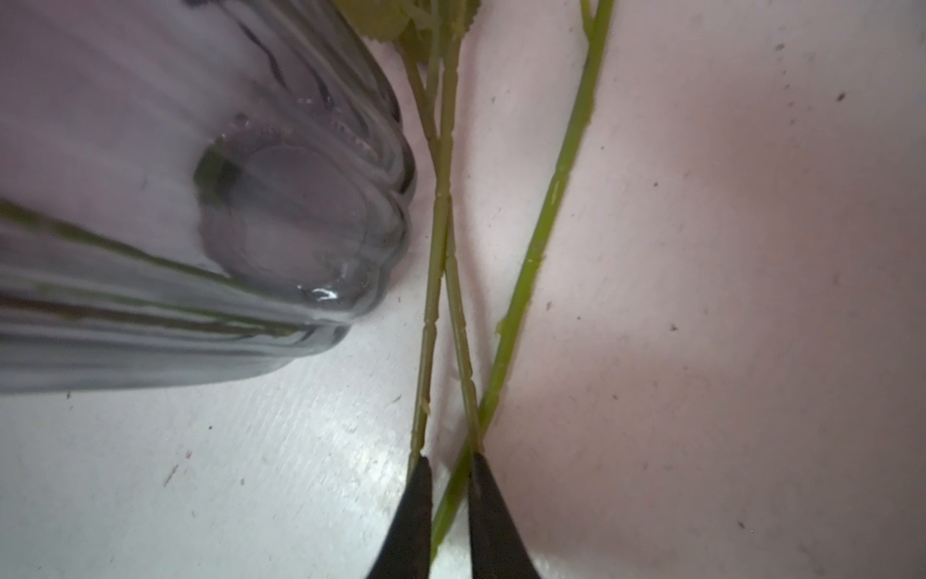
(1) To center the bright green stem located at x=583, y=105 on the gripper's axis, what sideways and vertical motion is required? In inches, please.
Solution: The gripper should go 1.8 inches right and 3.5 inches up.
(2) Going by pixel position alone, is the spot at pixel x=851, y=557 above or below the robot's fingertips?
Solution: In the picture, the spot at pixel x=851, y=557 is below the robot's fingertips.
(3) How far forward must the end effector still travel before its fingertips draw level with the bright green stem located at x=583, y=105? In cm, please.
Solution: Roughly 5.5 centimeters ahead of the tips.
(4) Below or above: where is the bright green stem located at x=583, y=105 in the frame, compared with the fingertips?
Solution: In the frame, the bright green stem located at x=583, y=105 is above the fingertips.
